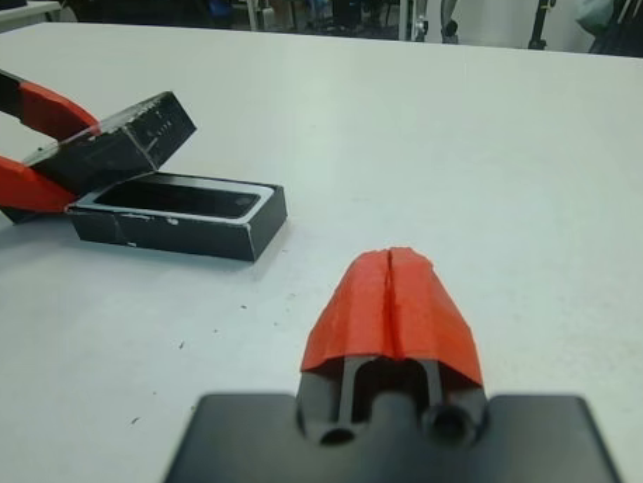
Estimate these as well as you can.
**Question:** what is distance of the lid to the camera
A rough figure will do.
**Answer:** 22 cm

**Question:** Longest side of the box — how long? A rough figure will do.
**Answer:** 11 cm

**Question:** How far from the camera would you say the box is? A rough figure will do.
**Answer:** 22 cm

